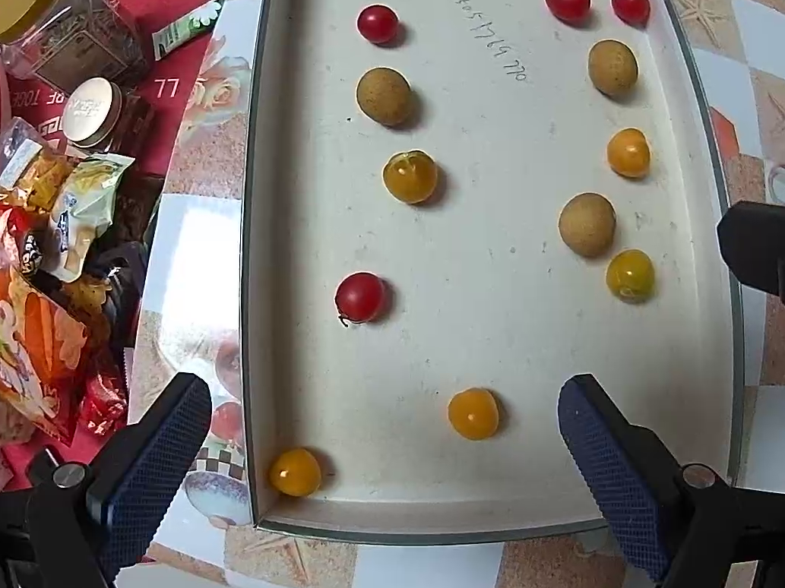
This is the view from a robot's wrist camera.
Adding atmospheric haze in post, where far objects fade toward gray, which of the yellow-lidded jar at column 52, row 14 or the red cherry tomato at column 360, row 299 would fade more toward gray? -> the yellow-lidded jar
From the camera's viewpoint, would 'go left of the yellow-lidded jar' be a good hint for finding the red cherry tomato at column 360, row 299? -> no
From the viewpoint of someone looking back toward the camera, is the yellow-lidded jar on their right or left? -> right
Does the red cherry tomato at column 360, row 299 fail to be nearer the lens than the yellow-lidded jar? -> no
